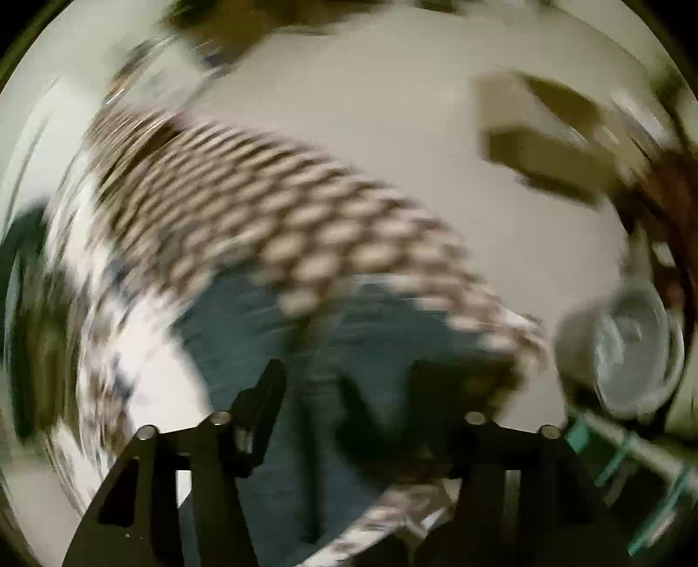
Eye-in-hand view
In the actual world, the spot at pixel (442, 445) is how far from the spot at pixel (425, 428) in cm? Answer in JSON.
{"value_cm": 1}
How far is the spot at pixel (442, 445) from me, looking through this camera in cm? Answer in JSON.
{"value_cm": 6}
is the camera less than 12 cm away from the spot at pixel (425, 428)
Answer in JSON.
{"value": true}
